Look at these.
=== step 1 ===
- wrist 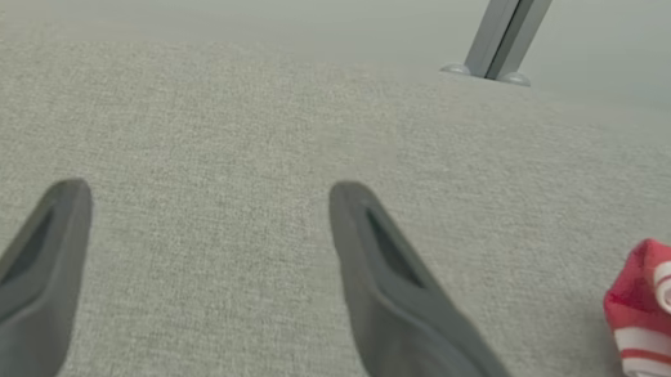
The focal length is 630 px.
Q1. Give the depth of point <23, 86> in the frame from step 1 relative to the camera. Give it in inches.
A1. 11.9

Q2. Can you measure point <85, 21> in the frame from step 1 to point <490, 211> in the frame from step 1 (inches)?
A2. 11.1

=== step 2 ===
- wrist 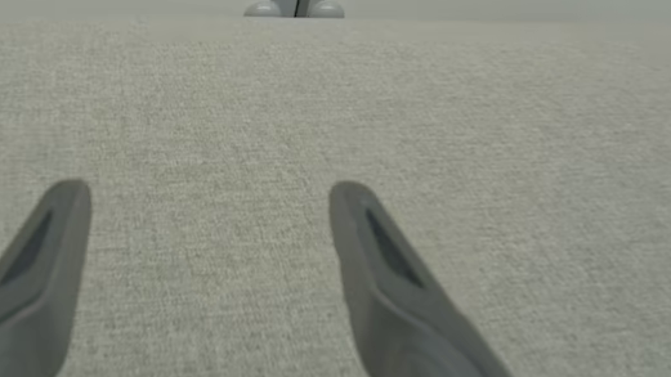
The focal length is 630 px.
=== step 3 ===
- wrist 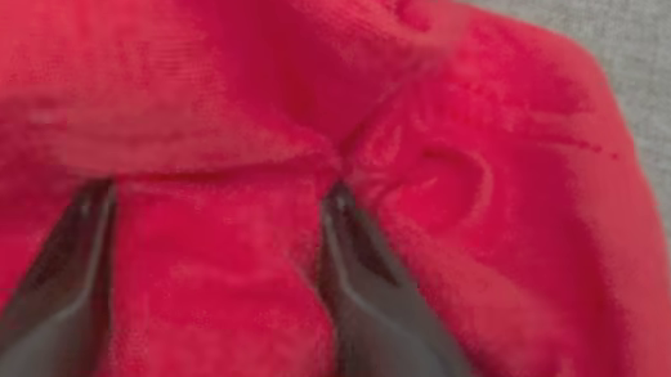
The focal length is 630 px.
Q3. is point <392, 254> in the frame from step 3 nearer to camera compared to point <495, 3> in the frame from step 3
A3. Yes.

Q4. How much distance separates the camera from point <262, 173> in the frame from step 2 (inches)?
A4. 8.5

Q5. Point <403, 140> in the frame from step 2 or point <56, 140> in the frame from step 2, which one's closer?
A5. point <56, 140> in the frame from step 2

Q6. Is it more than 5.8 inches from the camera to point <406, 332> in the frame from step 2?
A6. No.

